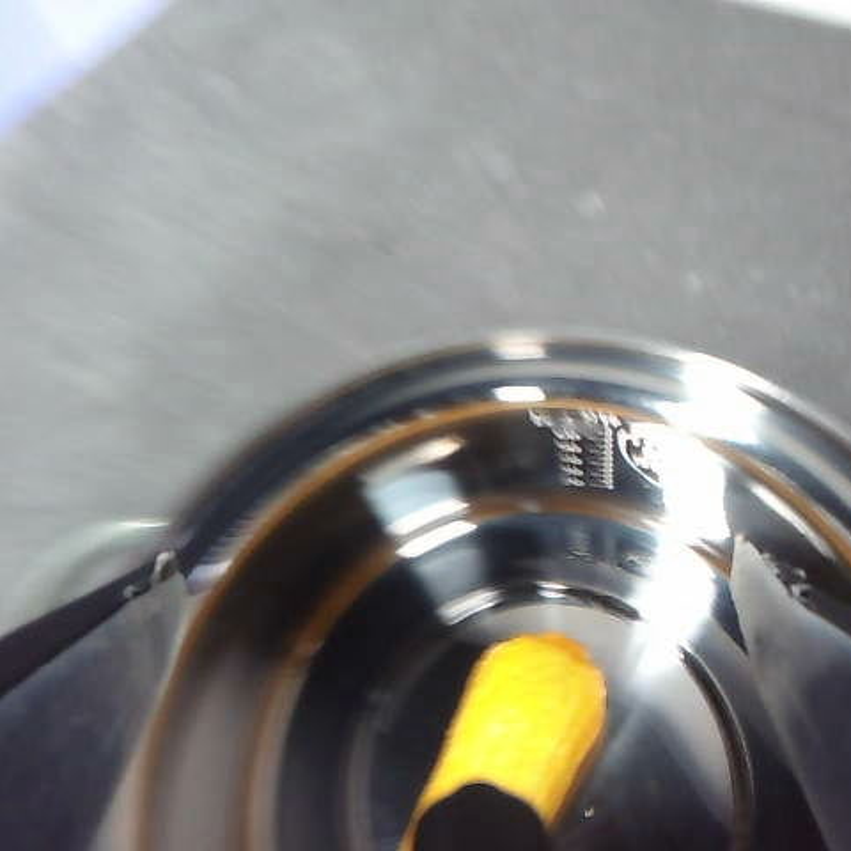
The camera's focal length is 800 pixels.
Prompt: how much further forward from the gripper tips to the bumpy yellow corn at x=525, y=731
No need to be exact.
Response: 7 cm.

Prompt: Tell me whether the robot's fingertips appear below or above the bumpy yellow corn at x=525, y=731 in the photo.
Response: Above.

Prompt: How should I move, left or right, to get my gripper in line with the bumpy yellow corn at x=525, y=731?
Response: Right.

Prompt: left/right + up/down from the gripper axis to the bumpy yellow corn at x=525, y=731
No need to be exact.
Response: 2 cm to the right, 10 cm down.

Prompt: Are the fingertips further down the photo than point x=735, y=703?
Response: No.

